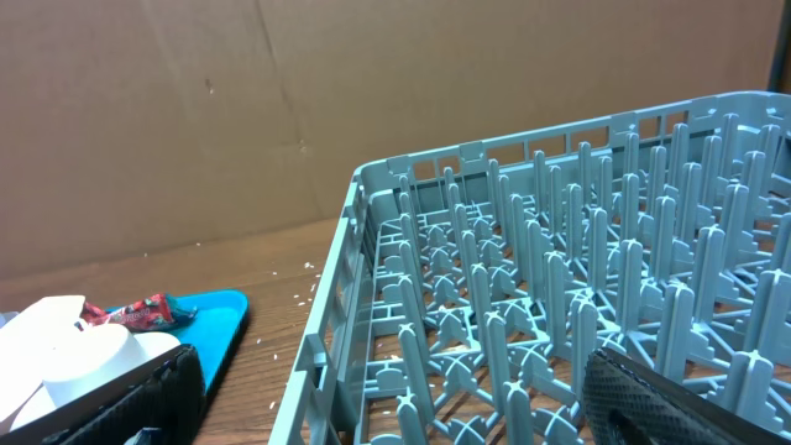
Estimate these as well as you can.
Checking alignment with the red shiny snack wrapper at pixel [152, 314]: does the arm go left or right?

Left.

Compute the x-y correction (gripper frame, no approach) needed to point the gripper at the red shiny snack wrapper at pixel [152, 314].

Left: 25.1 cm, down: 19.0 cm.

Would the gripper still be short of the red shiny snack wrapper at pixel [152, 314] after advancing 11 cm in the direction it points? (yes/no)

Yes.

